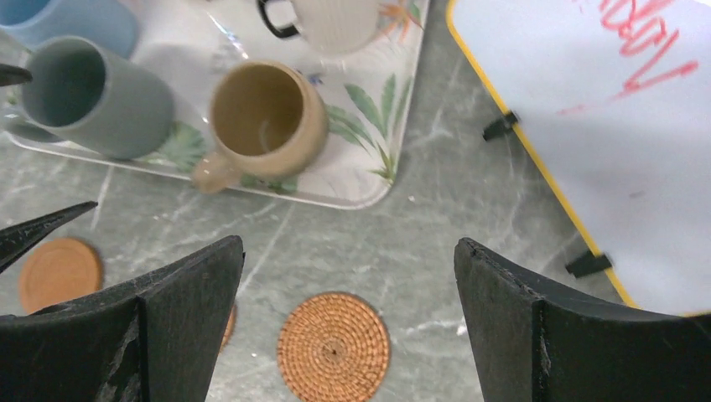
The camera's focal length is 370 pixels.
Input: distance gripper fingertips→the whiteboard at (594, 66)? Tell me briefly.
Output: Estimated at 262 mm.
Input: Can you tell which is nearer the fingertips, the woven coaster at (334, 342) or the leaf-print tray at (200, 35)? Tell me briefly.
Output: It's the woven coaster that's closer.
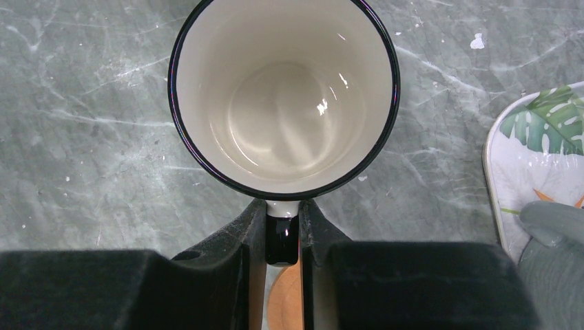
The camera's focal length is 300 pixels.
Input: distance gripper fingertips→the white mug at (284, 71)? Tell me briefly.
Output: Estimated at 82 mm.
